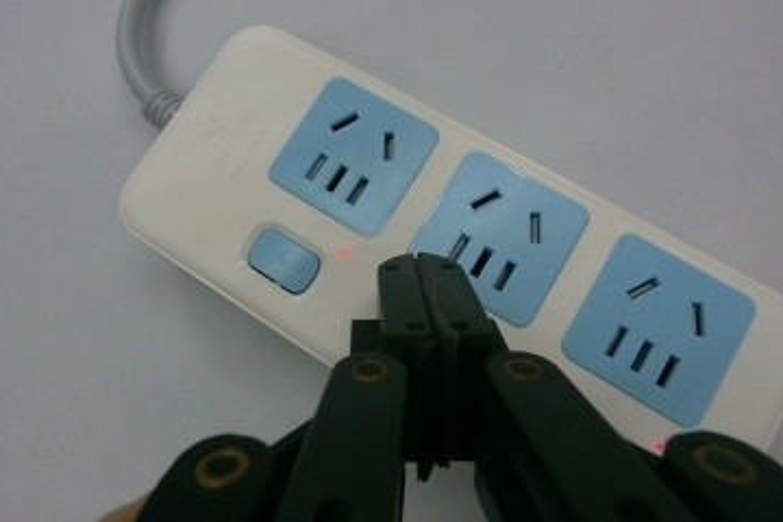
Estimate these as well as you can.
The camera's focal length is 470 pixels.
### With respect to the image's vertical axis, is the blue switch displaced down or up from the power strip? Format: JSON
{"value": "down"}

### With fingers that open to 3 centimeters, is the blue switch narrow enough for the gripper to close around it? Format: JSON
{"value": true}

